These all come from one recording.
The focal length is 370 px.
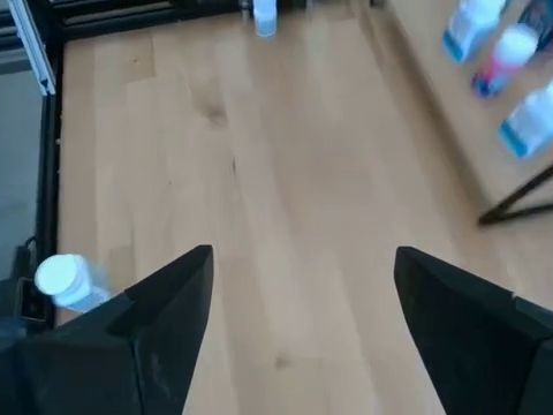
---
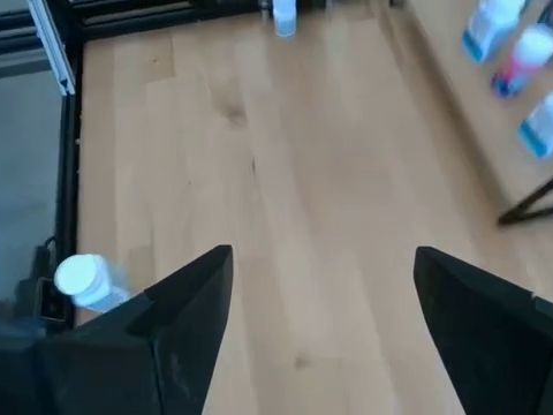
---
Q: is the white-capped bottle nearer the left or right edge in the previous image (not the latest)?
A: left
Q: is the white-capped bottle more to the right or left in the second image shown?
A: left
